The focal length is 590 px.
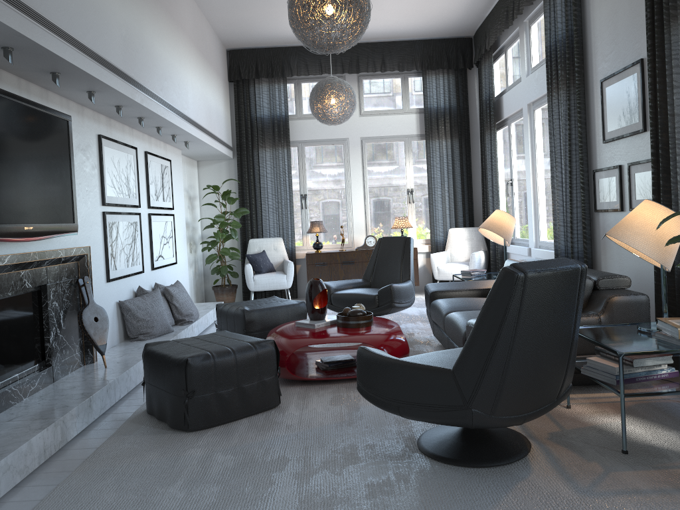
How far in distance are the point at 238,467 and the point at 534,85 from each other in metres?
4.74

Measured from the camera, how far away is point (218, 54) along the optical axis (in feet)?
23.4

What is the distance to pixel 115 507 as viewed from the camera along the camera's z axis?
214 centimetres

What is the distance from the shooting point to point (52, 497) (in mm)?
2249

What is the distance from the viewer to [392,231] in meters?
7.86

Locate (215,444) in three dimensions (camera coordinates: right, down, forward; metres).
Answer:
(-0.57, 0.98, 2.70)

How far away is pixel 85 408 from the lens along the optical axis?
3.00 metres

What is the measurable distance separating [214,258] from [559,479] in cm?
543

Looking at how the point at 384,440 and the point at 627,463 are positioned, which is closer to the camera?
the point at 627,463

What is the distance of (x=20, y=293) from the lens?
317 centimetres

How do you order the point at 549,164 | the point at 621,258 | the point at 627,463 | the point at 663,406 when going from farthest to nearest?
the point at 549,164, the point at 621,258, the point at 663,406, the point at 627,463

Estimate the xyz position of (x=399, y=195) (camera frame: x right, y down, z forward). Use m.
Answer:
(0.79, -0.48, 7.85)

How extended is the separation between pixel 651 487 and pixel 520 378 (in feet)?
1.88

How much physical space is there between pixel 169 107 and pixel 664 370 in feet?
13.4

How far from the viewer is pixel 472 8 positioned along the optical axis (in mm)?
6626

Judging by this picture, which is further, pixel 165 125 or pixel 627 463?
pixel 165 125

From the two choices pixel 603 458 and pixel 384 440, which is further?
pixel 384 440

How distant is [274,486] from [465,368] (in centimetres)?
86

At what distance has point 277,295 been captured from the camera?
770 centimetres

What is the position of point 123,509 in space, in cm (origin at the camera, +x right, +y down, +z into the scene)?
(-78, 100, 213)

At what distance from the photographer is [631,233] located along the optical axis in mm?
2663

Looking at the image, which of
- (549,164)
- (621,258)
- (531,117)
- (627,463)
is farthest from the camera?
(531,117)

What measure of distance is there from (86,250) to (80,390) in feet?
3.31
